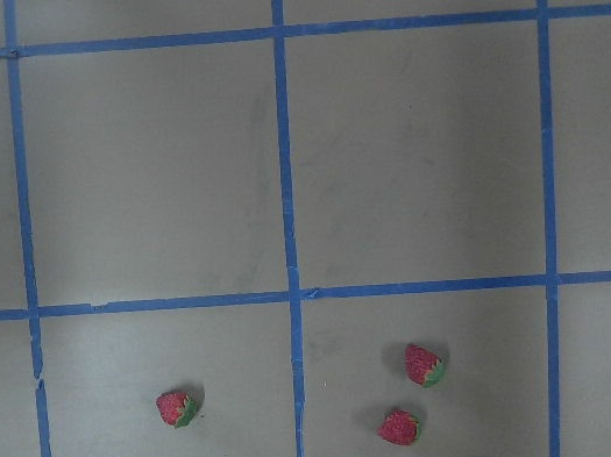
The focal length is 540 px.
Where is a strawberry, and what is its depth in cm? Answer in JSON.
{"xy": [176, 406], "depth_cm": 48.4}
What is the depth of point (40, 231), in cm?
49.8
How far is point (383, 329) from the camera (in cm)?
50.2
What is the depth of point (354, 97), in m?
0.486
